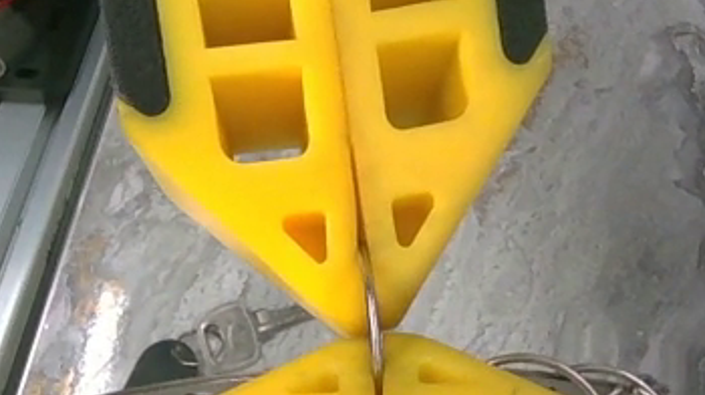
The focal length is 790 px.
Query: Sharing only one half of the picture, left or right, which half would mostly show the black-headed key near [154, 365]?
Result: Left.
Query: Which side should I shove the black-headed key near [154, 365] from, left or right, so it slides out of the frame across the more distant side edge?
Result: Left.
